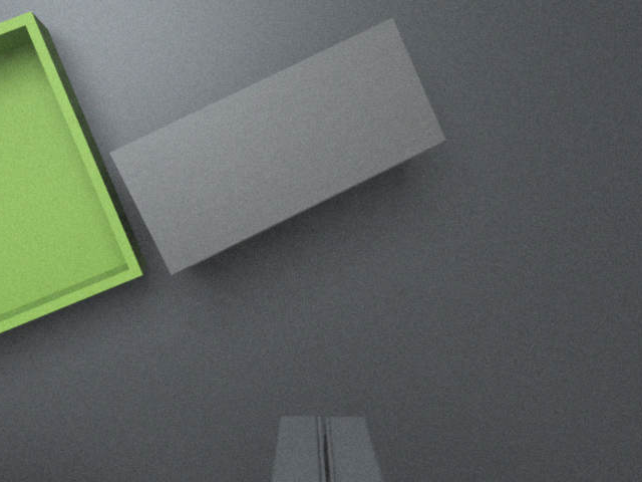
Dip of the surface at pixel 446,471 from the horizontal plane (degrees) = 0 deg
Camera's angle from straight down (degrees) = 12 deg
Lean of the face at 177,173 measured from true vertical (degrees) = 90 deg
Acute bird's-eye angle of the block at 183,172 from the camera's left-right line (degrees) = 25 deg
